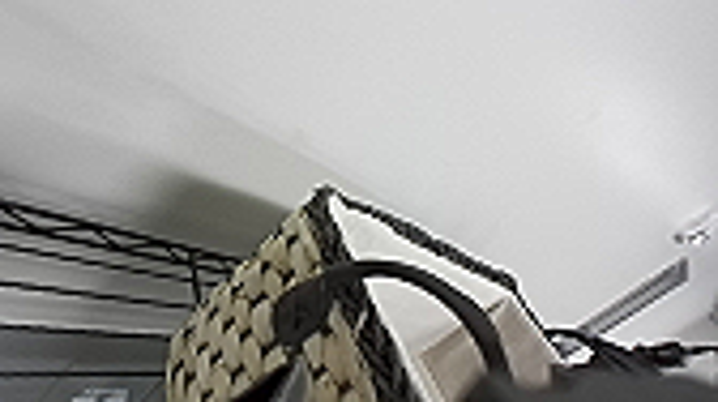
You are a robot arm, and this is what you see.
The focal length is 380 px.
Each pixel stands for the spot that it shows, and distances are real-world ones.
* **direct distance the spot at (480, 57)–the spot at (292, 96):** 22.3 cm
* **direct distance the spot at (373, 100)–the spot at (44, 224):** 35.6 cm
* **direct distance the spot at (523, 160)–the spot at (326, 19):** 40.6 cm
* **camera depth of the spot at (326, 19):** 34.4 cm
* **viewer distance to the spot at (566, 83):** 52.1 cm
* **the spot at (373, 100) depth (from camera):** 42.4 cm
